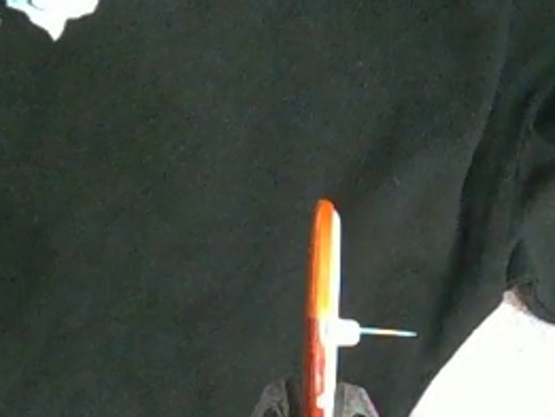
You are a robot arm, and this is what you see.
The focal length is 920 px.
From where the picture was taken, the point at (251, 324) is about 23.4 centimeters away.
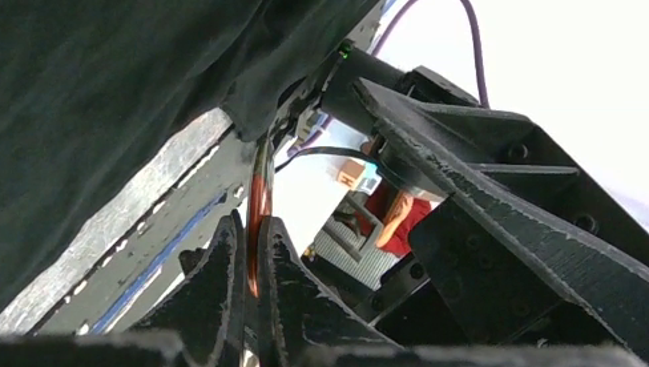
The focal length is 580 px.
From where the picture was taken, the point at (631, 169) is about 77.7 centimeters away.
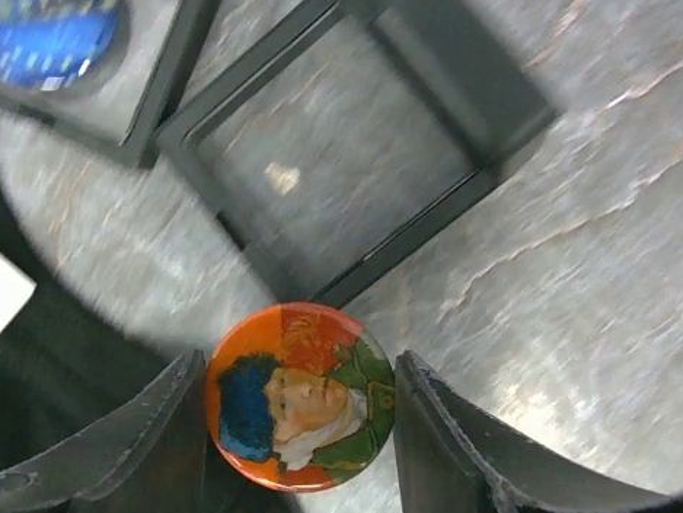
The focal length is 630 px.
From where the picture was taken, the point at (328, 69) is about 17.5 centimeters away.
